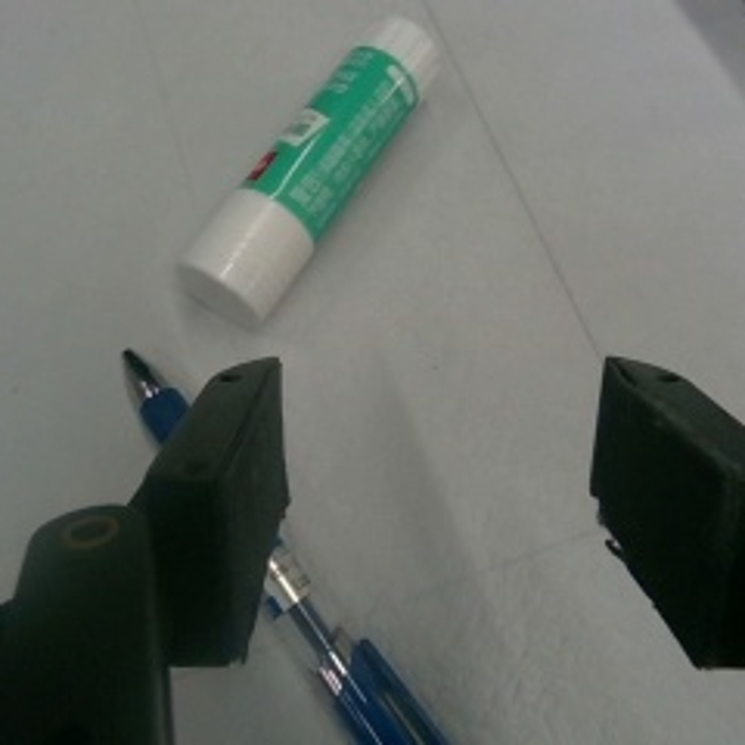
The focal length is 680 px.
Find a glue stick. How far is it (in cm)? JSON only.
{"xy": [246, 256], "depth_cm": 16.3}
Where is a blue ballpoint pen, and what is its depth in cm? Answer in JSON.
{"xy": [380, 709], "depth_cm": 15.0}
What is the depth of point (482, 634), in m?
0.159
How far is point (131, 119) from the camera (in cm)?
20.5
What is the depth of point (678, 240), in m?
0.196
